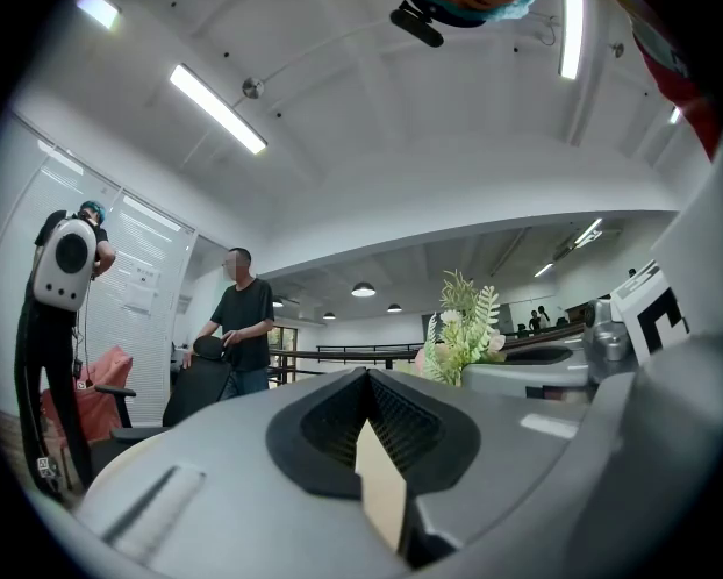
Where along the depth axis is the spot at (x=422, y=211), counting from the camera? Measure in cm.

182 cm

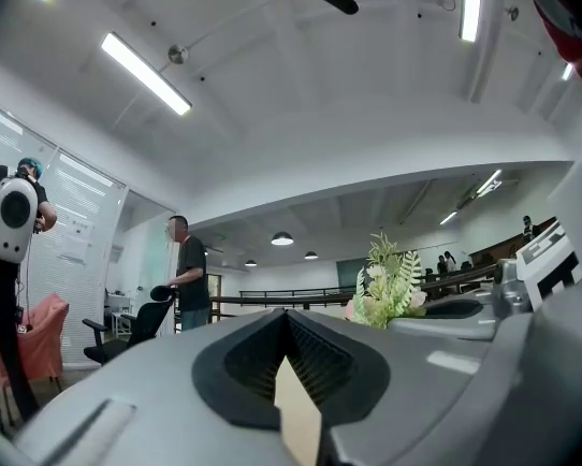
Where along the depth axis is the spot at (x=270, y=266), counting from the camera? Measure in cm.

682 cm

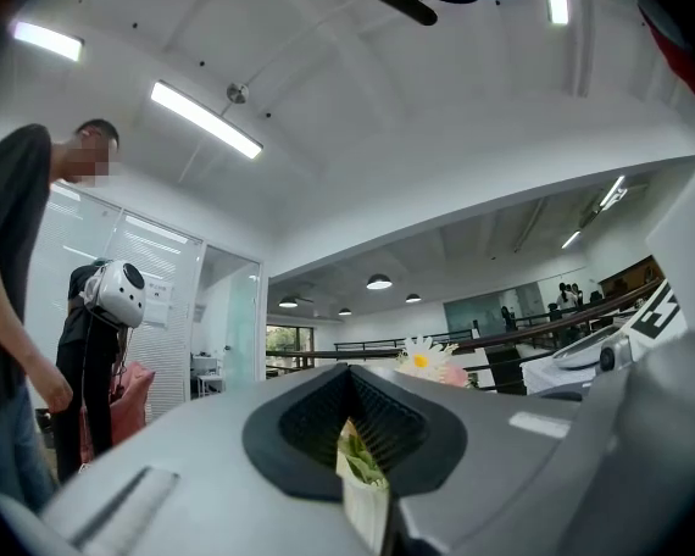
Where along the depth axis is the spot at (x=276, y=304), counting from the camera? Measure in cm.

531 cm

